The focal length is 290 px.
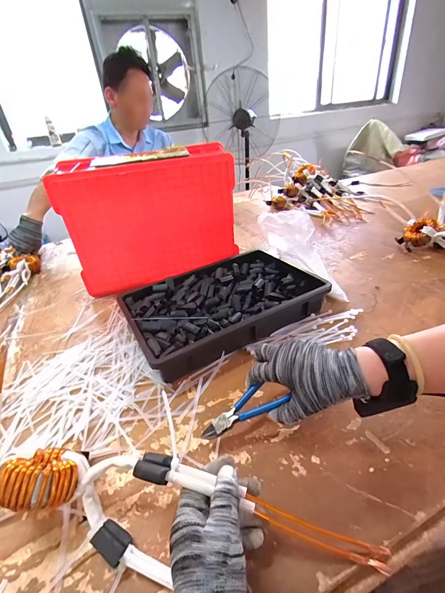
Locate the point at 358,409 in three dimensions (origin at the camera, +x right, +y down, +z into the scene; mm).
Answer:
(175, 146, 372)

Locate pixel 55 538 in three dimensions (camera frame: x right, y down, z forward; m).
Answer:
(-0.175, 0.254, 0.305)

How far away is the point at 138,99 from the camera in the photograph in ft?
3.48

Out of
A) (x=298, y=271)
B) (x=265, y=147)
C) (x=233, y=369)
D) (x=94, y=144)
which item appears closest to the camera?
(x=233, y=369)

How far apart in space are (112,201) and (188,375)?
40.5cm

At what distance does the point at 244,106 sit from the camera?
218.9 cm

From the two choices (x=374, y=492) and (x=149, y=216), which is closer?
(x=374, y=492)

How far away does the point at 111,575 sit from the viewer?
0.902ft

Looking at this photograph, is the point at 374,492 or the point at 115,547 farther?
the point at 374,492

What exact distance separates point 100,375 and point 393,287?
620mm

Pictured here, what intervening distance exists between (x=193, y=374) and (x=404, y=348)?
0.30 metres

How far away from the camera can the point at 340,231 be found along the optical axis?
94.6 centimetres

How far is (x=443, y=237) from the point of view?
0.70 meters

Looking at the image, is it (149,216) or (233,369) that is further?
(149,216)

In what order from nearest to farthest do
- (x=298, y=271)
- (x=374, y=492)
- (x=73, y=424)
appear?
(x=374, y=492) → (x=73, y=424) → (x=298, y=271)

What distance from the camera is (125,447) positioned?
1.251ft

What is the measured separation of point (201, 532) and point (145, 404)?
0.752 feet

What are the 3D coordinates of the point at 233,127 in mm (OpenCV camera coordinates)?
(92, -1422, 2447)

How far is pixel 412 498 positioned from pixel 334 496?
7.9 centimetres

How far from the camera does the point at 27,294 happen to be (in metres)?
0.78

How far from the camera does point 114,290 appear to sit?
0.72m

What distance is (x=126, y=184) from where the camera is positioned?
0.61 meters

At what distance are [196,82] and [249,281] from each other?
8.184 ft
